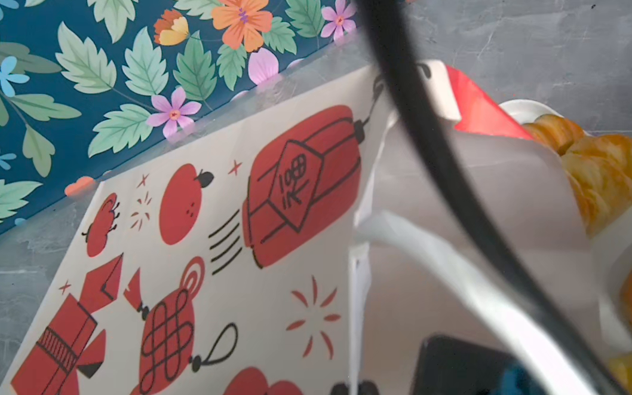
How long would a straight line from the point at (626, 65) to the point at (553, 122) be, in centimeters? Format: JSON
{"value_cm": 15.0}
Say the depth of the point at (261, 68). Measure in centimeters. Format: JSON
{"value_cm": 52.5}
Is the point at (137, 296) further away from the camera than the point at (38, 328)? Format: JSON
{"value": false}
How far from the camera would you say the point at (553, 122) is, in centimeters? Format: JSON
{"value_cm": 33.3}
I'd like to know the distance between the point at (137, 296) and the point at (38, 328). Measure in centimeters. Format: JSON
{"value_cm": 9.8}
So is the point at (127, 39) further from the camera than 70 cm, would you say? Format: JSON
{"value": false}
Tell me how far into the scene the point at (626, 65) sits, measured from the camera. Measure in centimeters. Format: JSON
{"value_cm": 38.8}
